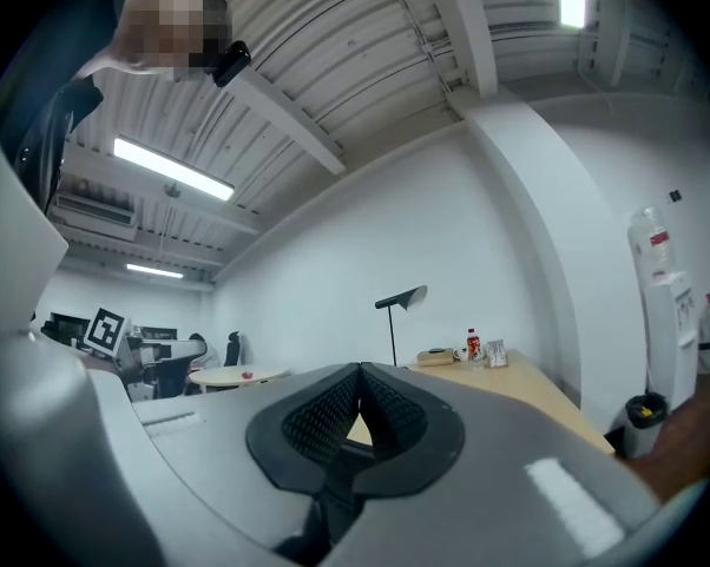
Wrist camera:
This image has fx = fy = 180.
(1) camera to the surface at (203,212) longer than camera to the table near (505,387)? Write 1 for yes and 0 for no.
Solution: 1
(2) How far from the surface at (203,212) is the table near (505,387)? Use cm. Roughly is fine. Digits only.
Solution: 346
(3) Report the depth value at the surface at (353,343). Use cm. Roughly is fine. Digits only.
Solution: 162
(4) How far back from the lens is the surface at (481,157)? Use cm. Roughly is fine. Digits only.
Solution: 111
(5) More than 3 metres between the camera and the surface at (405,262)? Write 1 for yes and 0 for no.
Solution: 0
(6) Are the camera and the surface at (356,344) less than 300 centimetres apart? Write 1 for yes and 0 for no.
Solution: 1
